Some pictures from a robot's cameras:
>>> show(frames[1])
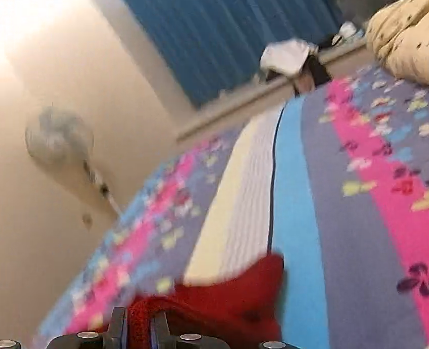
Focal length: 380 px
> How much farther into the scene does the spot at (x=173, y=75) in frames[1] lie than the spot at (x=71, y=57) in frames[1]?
0.6 m.
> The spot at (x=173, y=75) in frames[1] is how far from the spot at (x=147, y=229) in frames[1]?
2.0 m.
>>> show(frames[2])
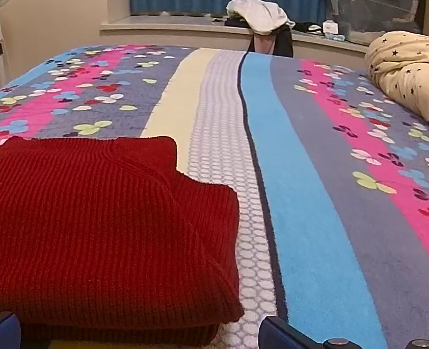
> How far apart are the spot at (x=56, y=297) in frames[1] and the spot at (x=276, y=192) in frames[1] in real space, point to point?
1.6 m.
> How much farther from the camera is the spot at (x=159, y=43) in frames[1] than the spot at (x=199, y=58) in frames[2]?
1.6 m.
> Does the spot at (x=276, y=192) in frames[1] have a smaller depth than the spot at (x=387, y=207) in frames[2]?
No.
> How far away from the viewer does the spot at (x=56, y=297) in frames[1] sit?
2.0 m.
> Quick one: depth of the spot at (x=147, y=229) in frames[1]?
1.2 m.
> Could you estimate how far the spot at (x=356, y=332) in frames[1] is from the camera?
0.4 m.
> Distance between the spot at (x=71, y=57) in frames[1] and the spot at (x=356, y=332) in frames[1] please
2.5 m.
